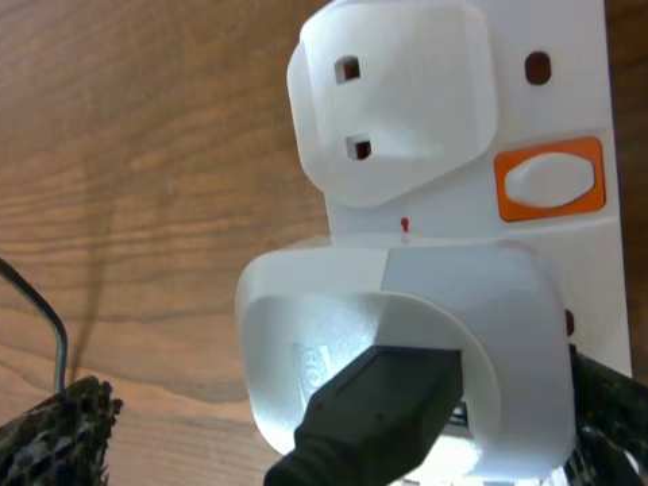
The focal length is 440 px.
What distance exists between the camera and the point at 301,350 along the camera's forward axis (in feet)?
0.282

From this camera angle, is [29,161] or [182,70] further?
[29,161]

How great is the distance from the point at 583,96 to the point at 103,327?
0.690 feet

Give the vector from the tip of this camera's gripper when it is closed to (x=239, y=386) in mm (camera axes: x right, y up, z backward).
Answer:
(-31, -24, -81)

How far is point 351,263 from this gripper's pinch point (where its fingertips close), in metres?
0.034

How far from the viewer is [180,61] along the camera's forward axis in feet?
0.522

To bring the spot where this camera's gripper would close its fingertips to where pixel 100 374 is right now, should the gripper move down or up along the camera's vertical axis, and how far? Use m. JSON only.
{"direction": "down", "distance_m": 0.032}

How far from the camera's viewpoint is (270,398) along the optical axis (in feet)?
0.310

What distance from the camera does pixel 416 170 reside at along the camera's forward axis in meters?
0.100

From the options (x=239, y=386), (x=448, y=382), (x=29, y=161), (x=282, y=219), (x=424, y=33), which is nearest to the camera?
(x=448, y=382)

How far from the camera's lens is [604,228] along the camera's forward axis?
0.307ft

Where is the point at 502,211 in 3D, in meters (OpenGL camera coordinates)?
(0.039, 0.007, -0.096)

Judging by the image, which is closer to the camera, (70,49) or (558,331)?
(558,331)

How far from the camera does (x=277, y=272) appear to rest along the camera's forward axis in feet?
0.295

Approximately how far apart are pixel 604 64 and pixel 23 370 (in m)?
0.302

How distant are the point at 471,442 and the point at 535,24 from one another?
8.0 centimetres

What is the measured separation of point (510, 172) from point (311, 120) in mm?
48

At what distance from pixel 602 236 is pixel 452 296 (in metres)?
0.043

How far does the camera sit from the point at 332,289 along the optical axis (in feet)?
0.267

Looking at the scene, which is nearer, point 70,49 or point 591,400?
point 591,400

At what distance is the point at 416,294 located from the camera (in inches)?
2.97

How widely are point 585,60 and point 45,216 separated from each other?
229 mm

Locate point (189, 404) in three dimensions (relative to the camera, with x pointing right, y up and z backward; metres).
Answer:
(-0.059, -0.071, -0.191)

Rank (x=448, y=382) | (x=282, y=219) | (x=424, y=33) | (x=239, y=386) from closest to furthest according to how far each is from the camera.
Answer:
(x=448, y=382) → (x=424, y=33) → (x=282, y=219) → (x=239, y=386)

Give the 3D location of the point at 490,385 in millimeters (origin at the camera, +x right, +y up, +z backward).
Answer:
(27, -23, -71)

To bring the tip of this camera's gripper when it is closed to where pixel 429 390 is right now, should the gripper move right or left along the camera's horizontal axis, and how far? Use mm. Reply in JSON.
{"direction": "right", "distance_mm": 18}

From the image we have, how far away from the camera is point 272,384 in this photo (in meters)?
0.093
